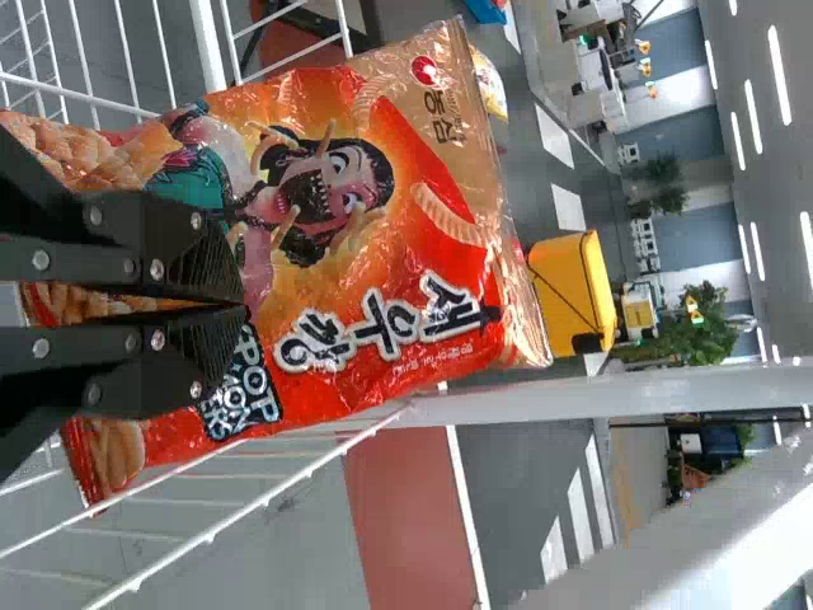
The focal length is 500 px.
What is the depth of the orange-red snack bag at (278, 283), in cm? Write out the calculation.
True size ~ 14.9 cm
Endpoints: (221, 93), (320, 421)
Size in pixels = sqrt((320 - 221)**2 + (421 - 93)**2) = 343 px
Depth = focal length * true size / size in pixels = 500 * 14.9 / 343 = 21.7 cm
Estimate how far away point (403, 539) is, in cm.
206.4
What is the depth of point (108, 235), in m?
0.107
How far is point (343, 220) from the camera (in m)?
0.212
